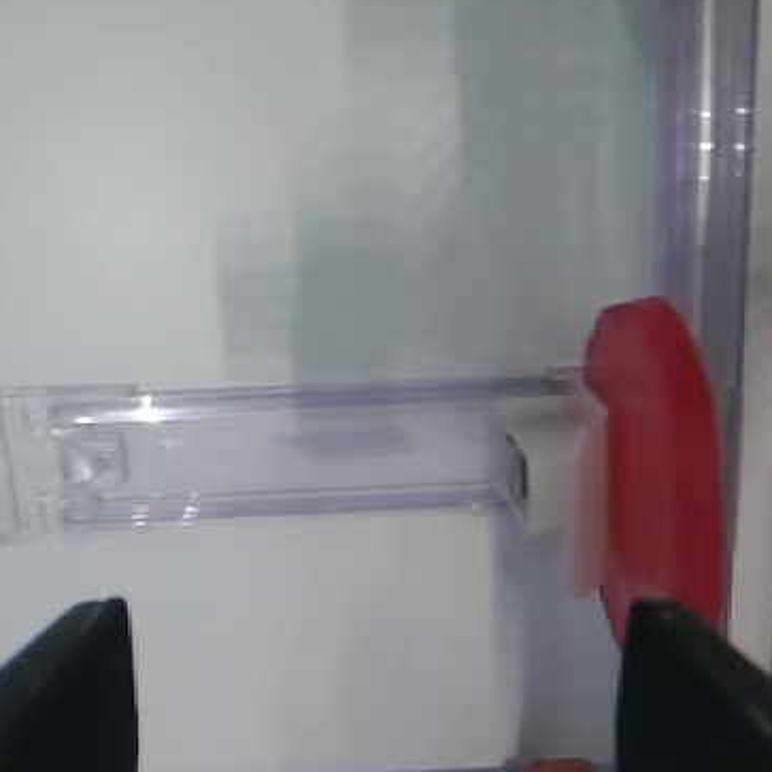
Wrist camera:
Q: Distance of the tomato slice at (658, 460) from the gripper fingertips?
(1) 5.8 centimeters (2) 9.1 centimeters
A: (2)
